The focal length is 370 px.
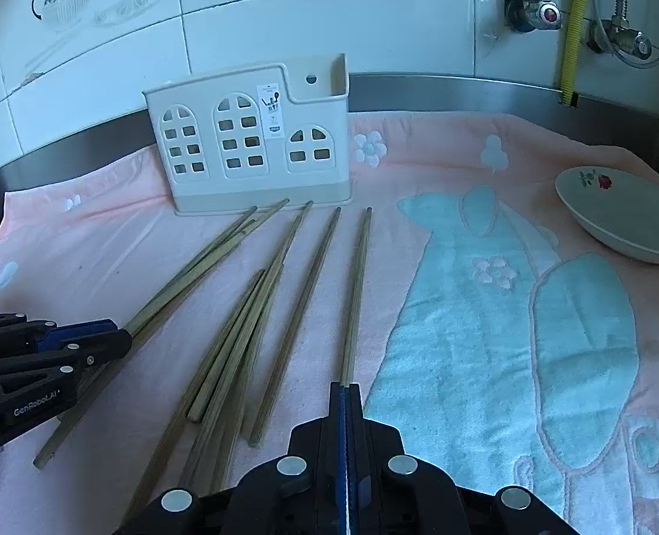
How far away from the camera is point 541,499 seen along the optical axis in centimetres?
12.0

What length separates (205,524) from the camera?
59 millimetres

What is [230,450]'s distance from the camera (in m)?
0.156

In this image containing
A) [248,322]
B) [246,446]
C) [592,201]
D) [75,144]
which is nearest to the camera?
[246,446]

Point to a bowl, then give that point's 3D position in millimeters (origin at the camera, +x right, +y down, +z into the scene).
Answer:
[630,220], at (317, -59, 288)

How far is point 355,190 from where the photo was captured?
37.4 centimetres

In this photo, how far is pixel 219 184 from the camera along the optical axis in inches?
13.56

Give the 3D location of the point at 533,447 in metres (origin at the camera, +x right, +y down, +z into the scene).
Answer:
(0.100, 0.085, 0.142)

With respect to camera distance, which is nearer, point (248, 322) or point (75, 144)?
point (248, 322)

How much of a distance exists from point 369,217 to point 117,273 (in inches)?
9.29

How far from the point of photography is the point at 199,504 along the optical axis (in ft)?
0.201

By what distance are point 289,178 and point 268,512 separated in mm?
309

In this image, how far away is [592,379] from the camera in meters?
0.164

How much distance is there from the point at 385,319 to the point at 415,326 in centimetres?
2.0

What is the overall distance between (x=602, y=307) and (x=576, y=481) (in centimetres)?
14.0

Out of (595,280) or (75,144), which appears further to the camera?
(75,144)

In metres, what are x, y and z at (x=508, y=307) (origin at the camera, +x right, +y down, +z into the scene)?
(0.119, 0.025, 0.222)

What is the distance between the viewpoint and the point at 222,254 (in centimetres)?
29.6
